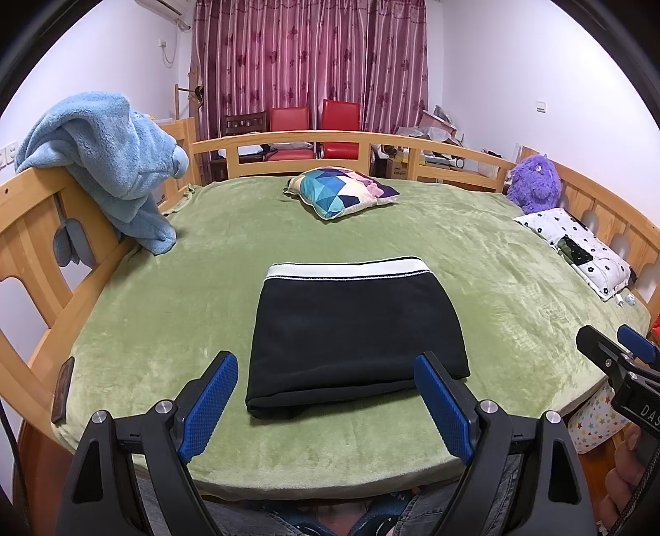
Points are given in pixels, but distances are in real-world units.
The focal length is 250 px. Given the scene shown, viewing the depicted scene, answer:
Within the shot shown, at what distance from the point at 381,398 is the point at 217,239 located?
631mm

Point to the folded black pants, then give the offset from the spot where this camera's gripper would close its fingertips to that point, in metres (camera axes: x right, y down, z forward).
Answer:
[355, 333], offset (0.046, 0.036, 0.249)

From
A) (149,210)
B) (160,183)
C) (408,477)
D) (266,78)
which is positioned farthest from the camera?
(266,78)

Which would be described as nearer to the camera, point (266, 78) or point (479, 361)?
point (479, 361)

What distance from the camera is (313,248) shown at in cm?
66.6

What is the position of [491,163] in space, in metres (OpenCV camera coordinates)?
(1.014, -0.752, 1.172)

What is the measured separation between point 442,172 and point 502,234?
0.591 metres

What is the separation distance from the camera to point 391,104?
204.6cm

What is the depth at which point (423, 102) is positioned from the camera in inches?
80.14

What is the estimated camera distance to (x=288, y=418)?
1.015 feet

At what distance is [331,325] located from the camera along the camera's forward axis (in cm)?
39.4

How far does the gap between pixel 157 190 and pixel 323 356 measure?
3.405 feet

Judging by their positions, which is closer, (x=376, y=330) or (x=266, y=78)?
(x=376, y=330)

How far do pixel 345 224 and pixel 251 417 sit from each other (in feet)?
2.104

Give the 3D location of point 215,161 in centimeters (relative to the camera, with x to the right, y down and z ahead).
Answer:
(-88.4, -100.8, 173.3)

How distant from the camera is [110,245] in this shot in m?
0.543

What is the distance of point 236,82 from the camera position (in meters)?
1.726

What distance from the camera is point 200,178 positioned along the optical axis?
1143 mm
